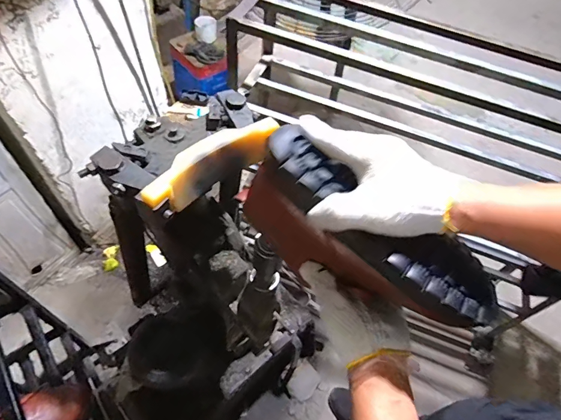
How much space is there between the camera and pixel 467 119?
0.992 meters

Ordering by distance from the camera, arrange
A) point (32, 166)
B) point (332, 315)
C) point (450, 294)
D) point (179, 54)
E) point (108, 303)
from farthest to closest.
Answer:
point (179, 54)
point (108, 303)
point (32, 166)
point (332, 315)
point (450, 294)

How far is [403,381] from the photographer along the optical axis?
1.322 feet

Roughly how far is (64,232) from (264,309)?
1.012 metres

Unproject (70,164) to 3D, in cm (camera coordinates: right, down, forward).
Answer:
(-60.8, -13.1, 112.7)

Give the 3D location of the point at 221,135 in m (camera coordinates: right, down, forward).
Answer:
(-0.078, -0.099, 0.514)

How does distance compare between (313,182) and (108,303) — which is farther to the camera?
(108,303)

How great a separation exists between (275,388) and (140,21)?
126.1 centimetres

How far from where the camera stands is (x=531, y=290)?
438 mm

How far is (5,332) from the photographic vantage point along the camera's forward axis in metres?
1.328

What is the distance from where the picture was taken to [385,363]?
0.395 metres

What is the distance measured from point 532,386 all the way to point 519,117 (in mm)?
1280

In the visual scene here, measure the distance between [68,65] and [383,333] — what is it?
1011mm

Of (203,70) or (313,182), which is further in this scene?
(203,70)

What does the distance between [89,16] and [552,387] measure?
1994 mm

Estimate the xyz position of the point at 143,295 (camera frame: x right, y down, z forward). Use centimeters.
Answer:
(-32.8, 20.4, 93.0)

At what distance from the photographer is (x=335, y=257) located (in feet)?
1.351

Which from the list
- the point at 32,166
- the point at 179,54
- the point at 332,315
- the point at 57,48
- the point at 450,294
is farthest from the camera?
the point at 179,54

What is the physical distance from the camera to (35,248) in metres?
1.293

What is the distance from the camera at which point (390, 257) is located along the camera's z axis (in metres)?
0.361

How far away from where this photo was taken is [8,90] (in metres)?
0.898

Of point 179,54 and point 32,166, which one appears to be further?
point 179,54

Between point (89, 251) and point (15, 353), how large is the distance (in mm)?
564
